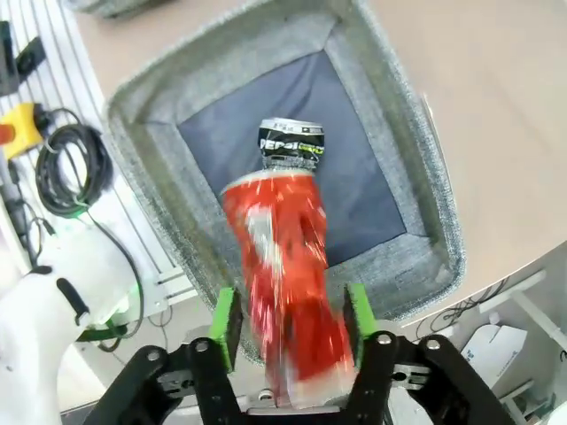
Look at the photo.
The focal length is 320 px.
Input: Check whether the distance from the camera to pixel (364, 128) exceeds 20 inches. Reply YES or NO.
Output: NO
Input: Check whether the distance from the camera to pixel (110, 279) exceeds 11 inches. Reply YES or NO.
Output: YES
Input: Check whether the distance from the camera to pixel (71, 352) exceeds 30 inches. Reply YES or NO.
Output: NO
Input: Check whether the distance from the camera to pixel (283, 92) exceeds 20 inches. Reply YES or NO.
Output: NO
